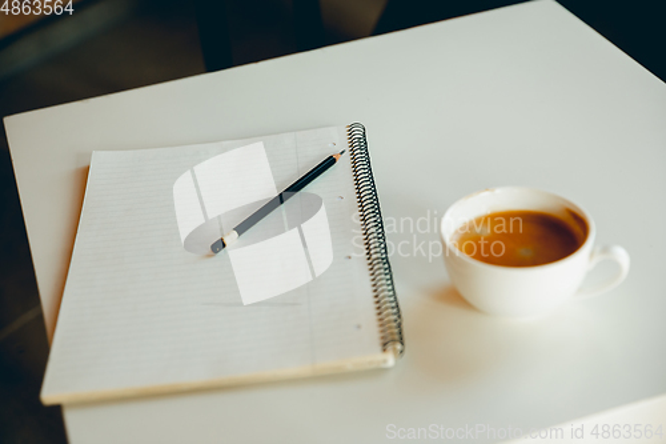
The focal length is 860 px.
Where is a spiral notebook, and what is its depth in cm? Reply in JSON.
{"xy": [228, 292], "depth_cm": 58.9}
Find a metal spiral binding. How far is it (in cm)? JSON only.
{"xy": [376, 243], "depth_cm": 61.1}
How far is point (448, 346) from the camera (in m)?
0.555
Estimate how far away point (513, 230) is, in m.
0.566
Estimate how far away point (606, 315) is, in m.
0.564
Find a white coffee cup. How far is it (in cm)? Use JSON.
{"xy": [525, 279], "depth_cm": 52.0}
